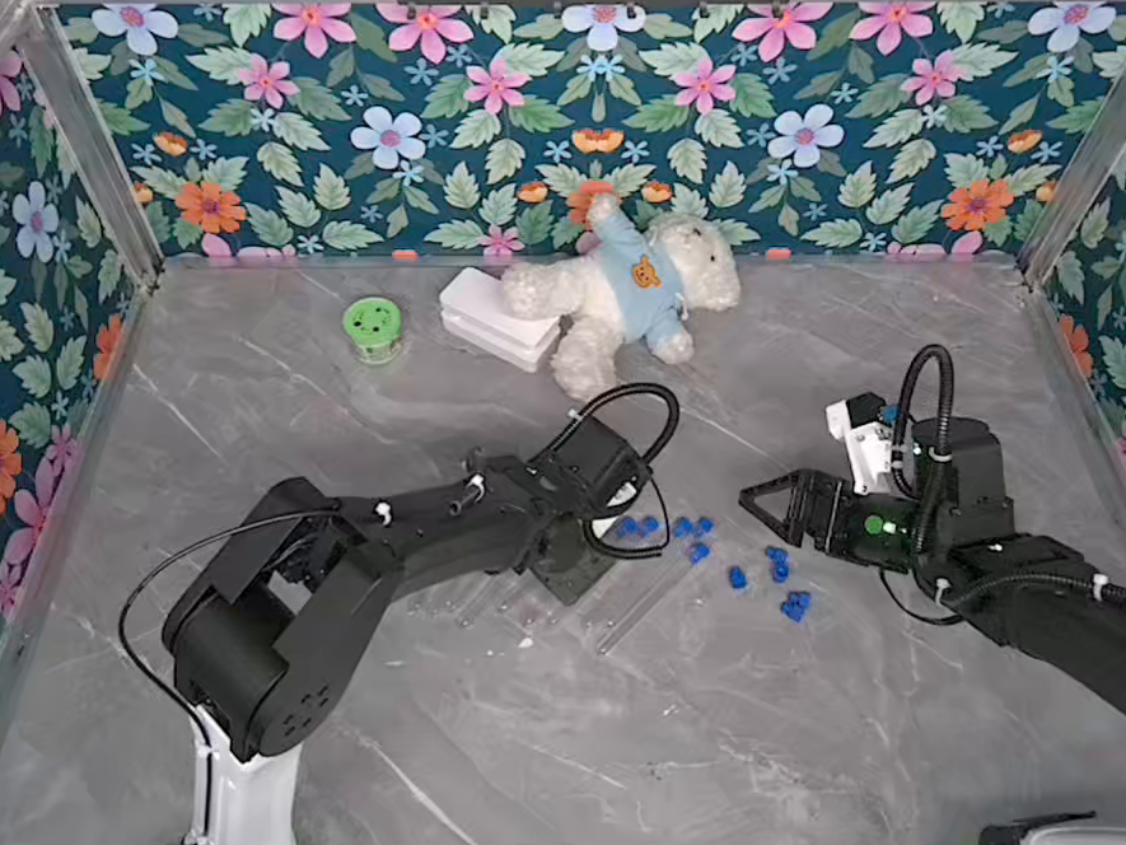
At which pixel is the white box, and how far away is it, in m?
(473, 304), 1.122 m
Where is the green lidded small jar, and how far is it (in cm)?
(373, 326), 109.6 cm
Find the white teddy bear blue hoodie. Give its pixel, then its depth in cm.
(634, 281), 109.3 cm
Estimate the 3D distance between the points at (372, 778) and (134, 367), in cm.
57.6
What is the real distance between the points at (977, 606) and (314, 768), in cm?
57.7
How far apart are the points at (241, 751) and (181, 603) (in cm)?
8.7
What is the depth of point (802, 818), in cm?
80.9
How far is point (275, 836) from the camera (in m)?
0.63
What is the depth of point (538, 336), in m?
1.09
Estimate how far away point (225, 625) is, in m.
0.51
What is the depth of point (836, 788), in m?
0.83
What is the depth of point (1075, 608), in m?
0.58
